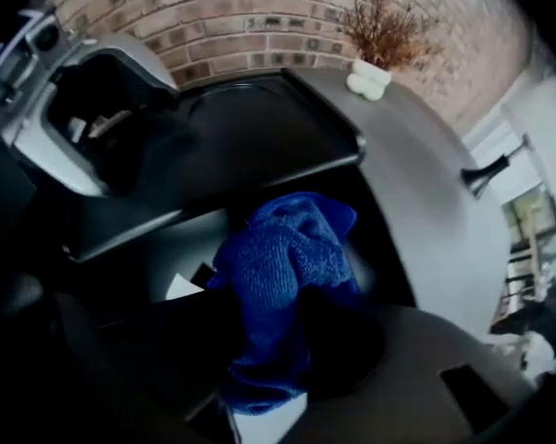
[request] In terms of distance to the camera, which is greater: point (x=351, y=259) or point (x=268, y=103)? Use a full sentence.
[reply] In this photo, of point (x=351, y=259) and point (x=268, y=103), the more distant one is point (x=351, y=259).
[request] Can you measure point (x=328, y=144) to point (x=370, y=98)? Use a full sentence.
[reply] Between point (x=328, y=144) and point (x=370, y=98), the distance is 341 mm.
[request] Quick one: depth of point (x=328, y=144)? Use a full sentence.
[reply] Point (x=328, y=144) is at a depth of 91 mm.
